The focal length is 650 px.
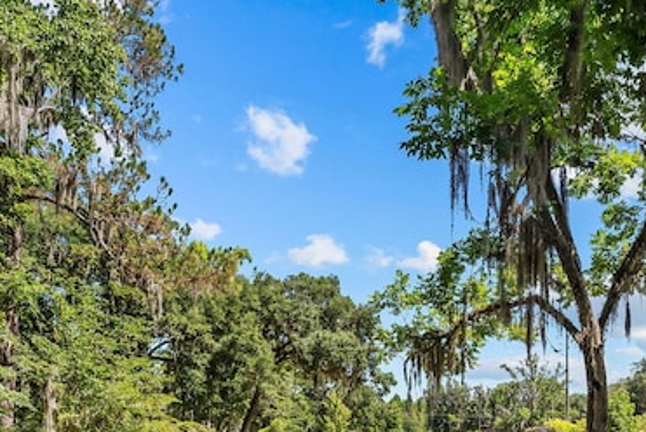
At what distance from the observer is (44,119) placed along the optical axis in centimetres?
1638

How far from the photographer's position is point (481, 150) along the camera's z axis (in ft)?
29.8

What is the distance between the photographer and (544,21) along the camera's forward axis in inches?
392

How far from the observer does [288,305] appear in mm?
34465

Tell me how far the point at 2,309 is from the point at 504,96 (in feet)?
41.5

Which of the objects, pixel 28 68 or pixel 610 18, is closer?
pixel 610 18

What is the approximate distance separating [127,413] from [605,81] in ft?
44.2

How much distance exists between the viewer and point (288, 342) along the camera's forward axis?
35001 millimetres

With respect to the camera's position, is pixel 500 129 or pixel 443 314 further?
pixel 443 314

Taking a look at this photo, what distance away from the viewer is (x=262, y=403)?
33489 millimetres

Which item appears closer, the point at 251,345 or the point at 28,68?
the point at 28,68

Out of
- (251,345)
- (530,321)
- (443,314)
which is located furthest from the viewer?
(251,345)

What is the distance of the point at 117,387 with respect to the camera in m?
16.0

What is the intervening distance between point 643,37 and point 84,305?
15226 mm

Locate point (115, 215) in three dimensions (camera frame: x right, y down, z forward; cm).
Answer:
(-556, 3, 1864)

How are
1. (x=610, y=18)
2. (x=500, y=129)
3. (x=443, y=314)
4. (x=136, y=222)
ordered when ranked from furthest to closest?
(x=136, y=222), (x=443, y=314), (x=500, y=129), (x=610, y=18)

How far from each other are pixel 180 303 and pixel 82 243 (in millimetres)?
6358

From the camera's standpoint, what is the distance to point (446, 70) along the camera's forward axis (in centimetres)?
957

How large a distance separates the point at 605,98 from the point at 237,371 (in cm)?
2288

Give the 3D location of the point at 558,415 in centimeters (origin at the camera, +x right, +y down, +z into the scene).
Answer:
(1884, 1599, 4898)

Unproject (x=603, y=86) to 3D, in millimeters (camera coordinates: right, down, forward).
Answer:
(4091, -1897, 9160)

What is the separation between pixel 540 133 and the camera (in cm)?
866

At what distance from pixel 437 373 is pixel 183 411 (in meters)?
19.2
